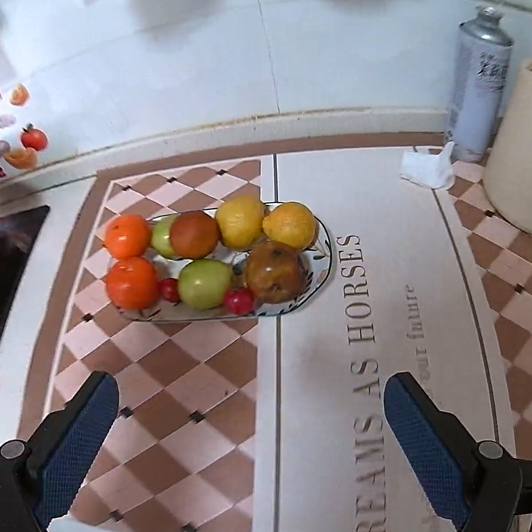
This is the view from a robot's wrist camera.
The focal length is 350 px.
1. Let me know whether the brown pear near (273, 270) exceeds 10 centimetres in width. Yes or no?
no
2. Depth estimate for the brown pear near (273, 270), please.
It's roughly 34.0 centimetres from the lens.
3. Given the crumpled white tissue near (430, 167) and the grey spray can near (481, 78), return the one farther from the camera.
It's the crumpled white tissue.
